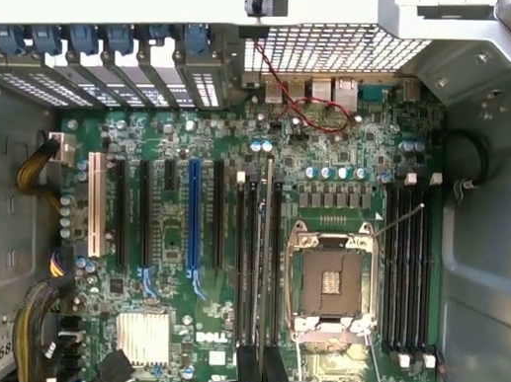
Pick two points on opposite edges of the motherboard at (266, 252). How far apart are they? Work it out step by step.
Physical span ≈ 31.1 cm
Edge pixels: (73, 258), (439, 247)
Apparent span = √((439 − 73)² + (258 − 247)²) = 366 px
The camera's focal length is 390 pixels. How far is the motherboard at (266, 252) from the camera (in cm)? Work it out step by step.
Depth = focal length × physical span ÷ apparent span = 390 × 31.1 ÷ 366 = 33.1 cm
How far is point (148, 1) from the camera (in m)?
0.175
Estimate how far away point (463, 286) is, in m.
0.297
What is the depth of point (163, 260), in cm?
33.3
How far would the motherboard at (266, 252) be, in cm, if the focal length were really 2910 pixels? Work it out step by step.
Depth = focal length × physical span ÷ apparent span = 2910 × 31.1 ÷ 366 = 247.3 cm
